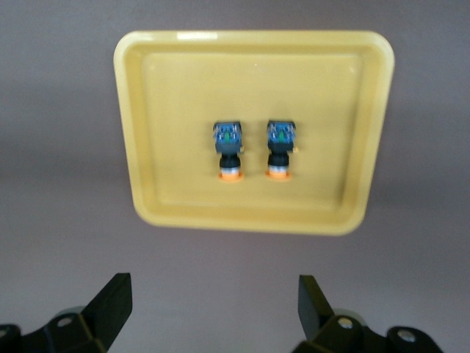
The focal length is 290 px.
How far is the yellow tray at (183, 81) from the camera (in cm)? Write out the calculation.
Actual span ≈ 33.3 cm
Edge pixels: (123, 131), (380, 133)
Span in pixels = sqrt((380 - 123)^2 + (133 - 131)^2) = 257 px
Distance = focal length * actual span / span in pixels = 290 * 33.3 / 257 = 37.6 cm
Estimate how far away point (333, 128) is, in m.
0.382
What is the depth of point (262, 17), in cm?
33.9
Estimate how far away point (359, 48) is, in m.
0.329
